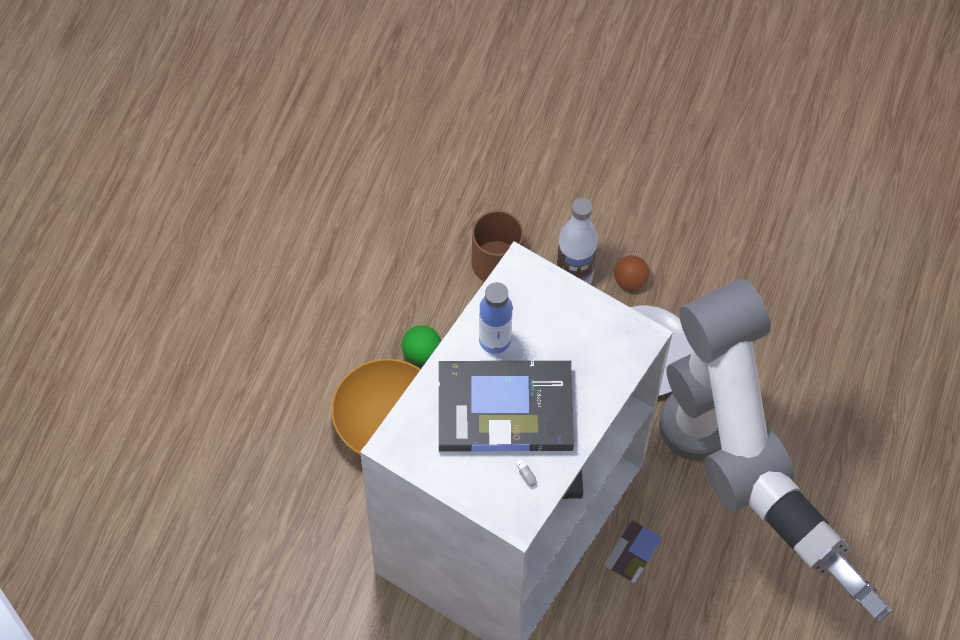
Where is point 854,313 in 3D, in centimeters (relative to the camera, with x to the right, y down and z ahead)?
(60.3, -1.0, 315.8)

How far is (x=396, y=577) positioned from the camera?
9.550ft

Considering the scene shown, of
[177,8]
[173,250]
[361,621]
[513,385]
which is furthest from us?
[177,8]

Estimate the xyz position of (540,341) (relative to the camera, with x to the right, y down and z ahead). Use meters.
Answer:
(0.080, 0.029, 2.606)

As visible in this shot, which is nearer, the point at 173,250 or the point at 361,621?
the point at 361,621

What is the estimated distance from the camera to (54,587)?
2941 mm

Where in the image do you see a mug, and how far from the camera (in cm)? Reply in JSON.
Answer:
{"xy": [493, 240], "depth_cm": 320.2}

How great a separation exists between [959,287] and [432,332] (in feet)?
2.827

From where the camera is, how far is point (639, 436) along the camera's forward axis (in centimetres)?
292.8

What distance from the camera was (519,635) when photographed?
280.8 cm

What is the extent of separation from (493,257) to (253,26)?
2.150 feet

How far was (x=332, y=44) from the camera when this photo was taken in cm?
337.8

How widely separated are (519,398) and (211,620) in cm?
68.0

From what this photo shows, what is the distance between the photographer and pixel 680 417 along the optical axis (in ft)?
9.846

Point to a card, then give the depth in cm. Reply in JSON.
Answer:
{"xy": [633, 551], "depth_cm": 297.4}

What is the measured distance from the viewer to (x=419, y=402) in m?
2.565

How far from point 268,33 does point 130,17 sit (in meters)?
0.243

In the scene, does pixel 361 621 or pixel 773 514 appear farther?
pixel 361 621

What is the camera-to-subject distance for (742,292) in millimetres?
2702
